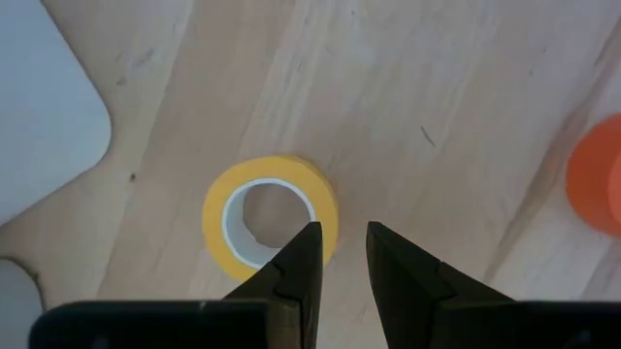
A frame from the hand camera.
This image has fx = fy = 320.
Wrist image vertical direction from the tool axis for the yellow tape roll ... down
end effector approach distance the yellow tape roll ... 2.4 cm
the yellow tape roll L/R of the jaws ... left
